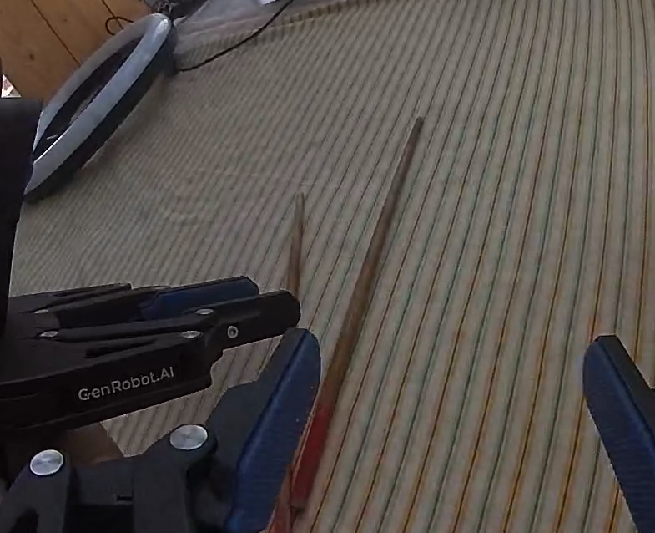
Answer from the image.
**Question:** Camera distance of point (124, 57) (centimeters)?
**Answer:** Point (124, 57) sits about 54.6 centimeters away.

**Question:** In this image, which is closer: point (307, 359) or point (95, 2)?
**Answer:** I'd say point (307, 359).

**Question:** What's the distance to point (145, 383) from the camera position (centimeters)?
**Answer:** Around 15.3 centimeters.

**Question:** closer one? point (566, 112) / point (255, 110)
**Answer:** It's point (566, 112).

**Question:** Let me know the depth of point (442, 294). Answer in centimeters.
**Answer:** 22.8 centimeters.

